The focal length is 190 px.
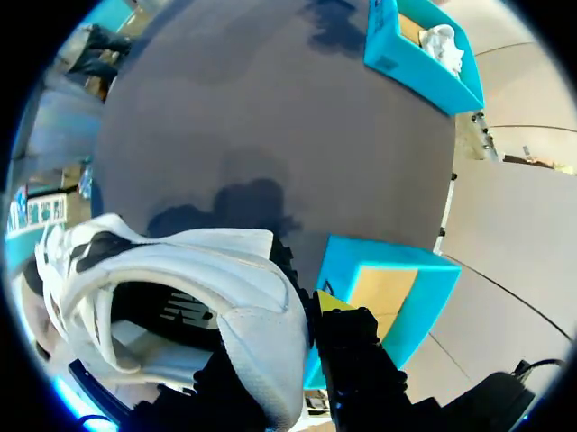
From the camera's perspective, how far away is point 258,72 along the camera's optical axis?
28.4cm

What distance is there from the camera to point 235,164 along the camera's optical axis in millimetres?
325

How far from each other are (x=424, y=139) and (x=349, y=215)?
0.286m

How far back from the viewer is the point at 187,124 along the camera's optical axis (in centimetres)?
28.7

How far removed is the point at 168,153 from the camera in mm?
293

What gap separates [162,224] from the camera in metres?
0.324

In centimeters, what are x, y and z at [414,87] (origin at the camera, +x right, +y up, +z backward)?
(28.0, 33.1, -31.8)

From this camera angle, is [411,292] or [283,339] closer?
[283,339]

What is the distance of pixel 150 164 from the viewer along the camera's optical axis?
289 mm

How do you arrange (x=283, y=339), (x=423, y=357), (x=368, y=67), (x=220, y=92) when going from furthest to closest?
(x=423, y=357)
(x=368, y=67)
(x=220, y=92)
(x=283, y=339)

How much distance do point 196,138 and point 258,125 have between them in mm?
124

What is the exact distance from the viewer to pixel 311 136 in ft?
1.094

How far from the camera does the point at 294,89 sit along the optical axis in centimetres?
30.5

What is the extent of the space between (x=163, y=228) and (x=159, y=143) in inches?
7.04

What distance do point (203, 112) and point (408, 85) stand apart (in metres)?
0.470

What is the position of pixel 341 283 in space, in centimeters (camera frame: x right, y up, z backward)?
(6.4, -9.8, -28.7)

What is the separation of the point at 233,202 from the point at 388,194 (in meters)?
0.325

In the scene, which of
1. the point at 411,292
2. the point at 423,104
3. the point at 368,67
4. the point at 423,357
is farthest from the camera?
the point at 423,357

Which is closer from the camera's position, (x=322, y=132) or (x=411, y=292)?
(x=322, y=132)

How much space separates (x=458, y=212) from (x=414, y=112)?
130.0cm

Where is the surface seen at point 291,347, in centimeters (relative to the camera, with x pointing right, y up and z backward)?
(-0.4, -5.2, -6.5)

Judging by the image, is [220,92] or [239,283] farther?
[220,92]

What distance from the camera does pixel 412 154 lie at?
37.4 cm
